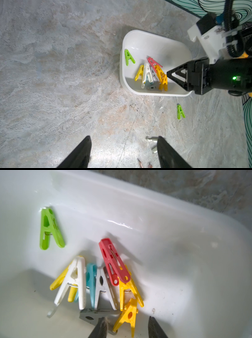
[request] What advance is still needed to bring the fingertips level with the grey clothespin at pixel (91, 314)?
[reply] 3.6 centimetres.
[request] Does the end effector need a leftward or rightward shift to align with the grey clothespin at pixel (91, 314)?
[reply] Left.
